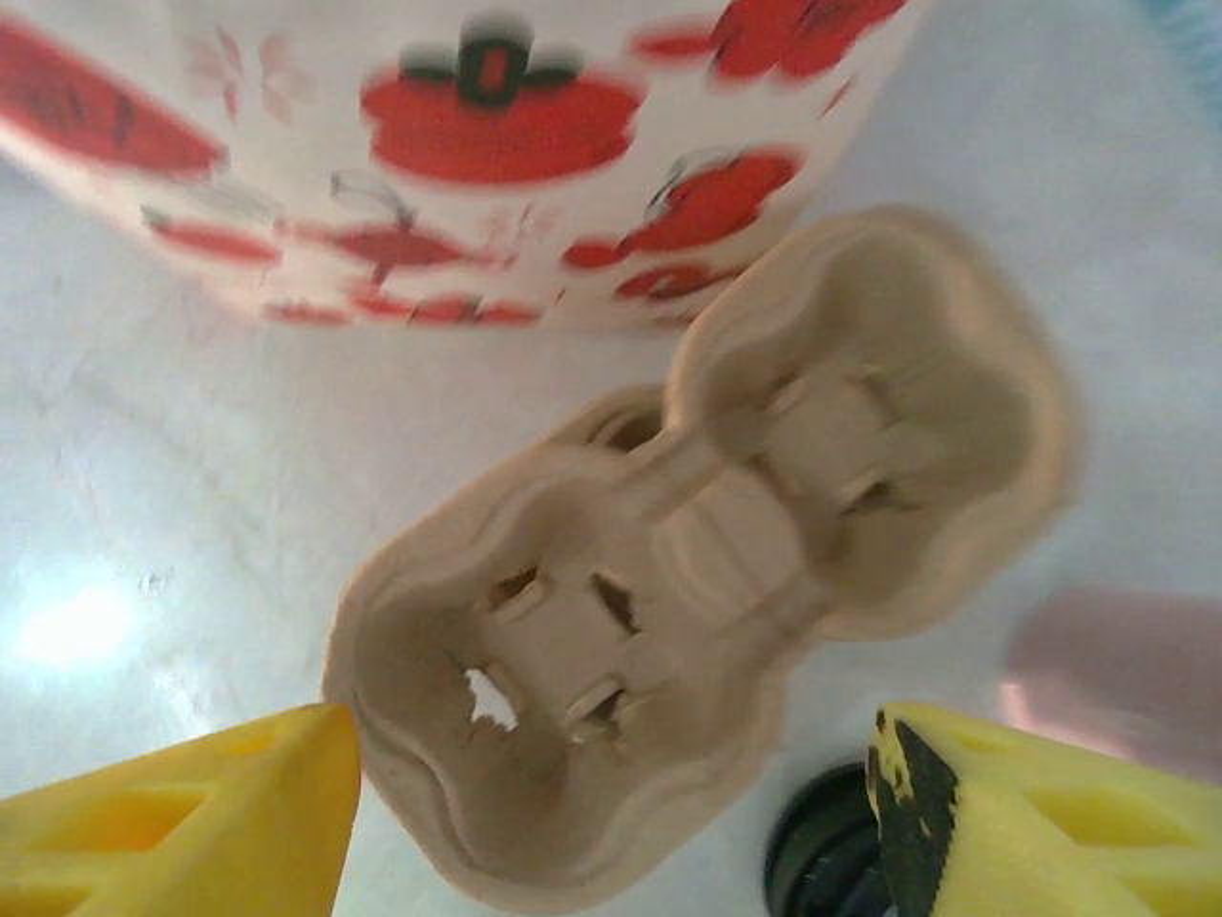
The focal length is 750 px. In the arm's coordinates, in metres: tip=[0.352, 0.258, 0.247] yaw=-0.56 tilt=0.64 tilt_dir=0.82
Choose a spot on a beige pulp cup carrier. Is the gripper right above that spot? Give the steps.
Beige pulp cup carrier: at (707, 553)
Where the gripper would land: (550, 651)
Offset right in the picture ≈ 0.039 m
Offset up in the picture ≈ 0.028 m
Picture right, in the arm's axes = (cos(yaw), sin(yaw)) = (cos(-0.56), sin(-0.56)) = (0.847, -0.531)
Picture up, in the arm's axes = (-sin(yaw), cos(yaw)) = (0.531, 0.847)
Move = offset right × picture right + offset up × picture up = 0.039 × (0.847, -0.531) + 0.028 × (0.531, 0.847) = (0.048, 0.003) m
New position = tip + move = (0.352, 0.258) + (0.048, 0.003) = (0.400, 0.261) m
Length of the move = √(0.048² + 0.003²) = 0.048 m
Lined up (within 0.02 m)? 0.048 ≥ 0.02, so no
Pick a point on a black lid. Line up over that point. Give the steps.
Black lid: at (825, 870)
Where the gripper would land: (550, 651)
Offset right in the picture ≈ 0.101 m
Offset up in the picture ≈ -0.082 m
Picture right, in the arm's axes = (cos(yaw), sin(yaw)) = (cos(-0.56), sin(-0.56)) = (0.847, -0.531)
Picture up, in the arm's axes = (-sin(yaw), cos(yaw)) = (0.531, 0.847)
Move = offset right × picture right + offset up × picture up = 0.101 × (0.847, -0.531) + (-0.082) × (0.531, 0.847) = (0.042, -0.123) m
New position = tip + move = (0.352, 0.258) + (0.042, -0.123) = (0.394, 0.135) m
Length of the move = √(0.042² + (-0.123)²) = 0.130 m
Lined up already (within 0.02 m)? 0.130 ≥ 0.02, so no
